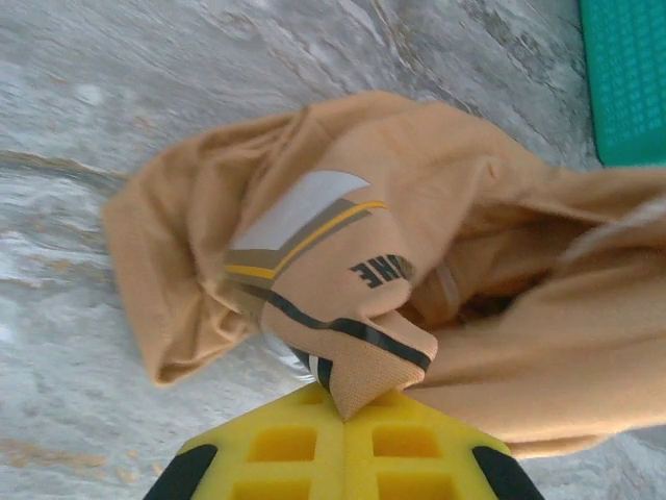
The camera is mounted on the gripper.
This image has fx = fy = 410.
1. How far are the surface at <413, 93> and the surface at <494, 33> from each other? Answer in cm.
12.1
2. From the camera's viewpoint, is the surface at <413, 93> closer in than the surface at <494, 33>? Return a boolean.
True
3. Give me the depth of the surface at <171, 306>. Answer in cm.
19.0
4. Of the surface at <365, 402> and the surface at <138, 149>, which is a longer way from the camera?
surface at <138, 149>
5. Which is closer to the camera if you compare the surface at <228, 27> and the surface at <579, 159>?
surface at <228, 27>
